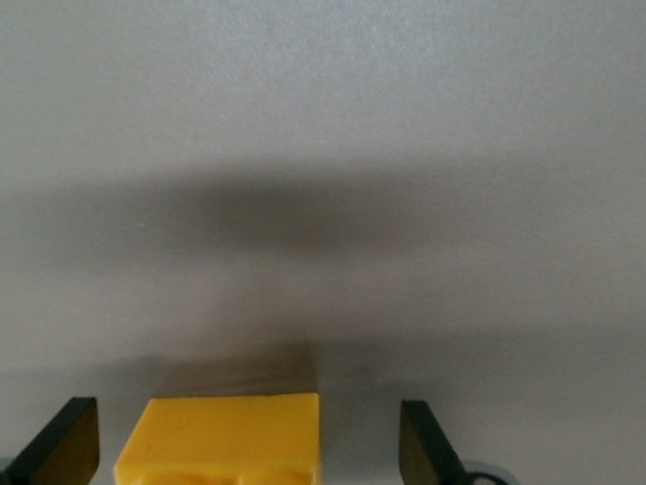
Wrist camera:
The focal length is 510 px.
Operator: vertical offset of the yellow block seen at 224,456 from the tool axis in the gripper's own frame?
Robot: 1 cm down.
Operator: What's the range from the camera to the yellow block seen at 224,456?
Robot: 16 cm.
